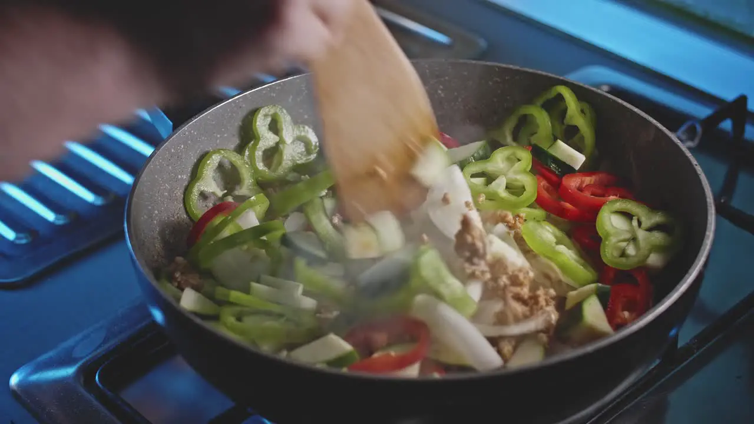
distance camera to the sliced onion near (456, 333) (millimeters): 453
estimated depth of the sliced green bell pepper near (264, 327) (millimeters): 464
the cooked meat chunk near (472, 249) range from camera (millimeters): 488
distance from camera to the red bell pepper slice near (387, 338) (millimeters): 459
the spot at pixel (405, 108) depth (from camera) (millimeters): 530
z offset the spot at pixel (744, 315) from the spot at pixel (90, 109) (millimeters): 146
